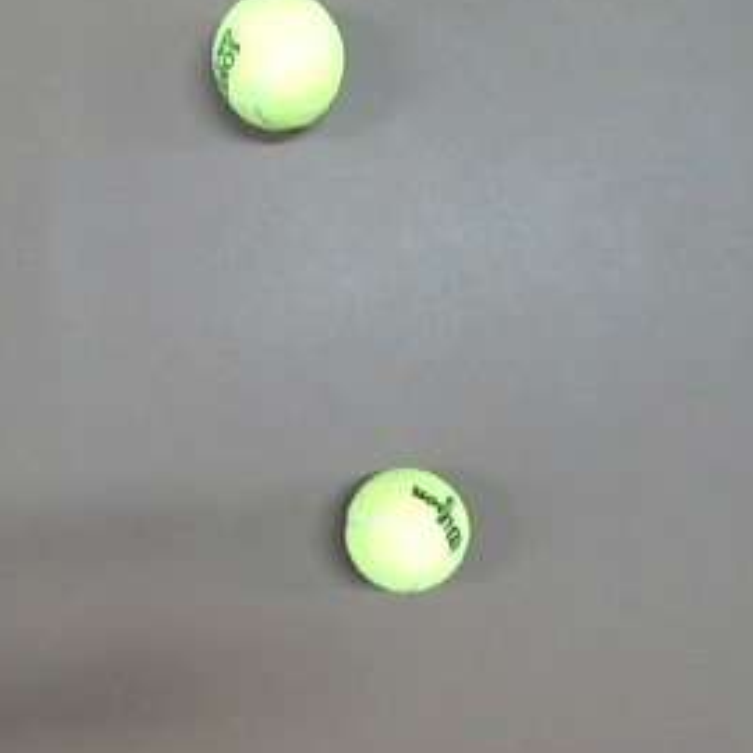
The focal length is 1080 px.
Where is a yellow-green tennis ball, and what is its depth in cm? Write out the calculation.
Pixel: (274, 54)
Endpoints: (218, 29), (338, 89)
Apparent span = √((338 - 218)² + (89 - 29)²) = 134 px
Real span ≈ 6.6 cm
Depth = focal length × real span / apparent span = 1080 × 6.6 / 134 = 53.2 cm
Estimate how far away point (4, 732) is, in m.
0.643
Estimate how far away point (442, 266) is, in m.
0.606
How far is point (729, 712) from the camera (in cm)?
65.2
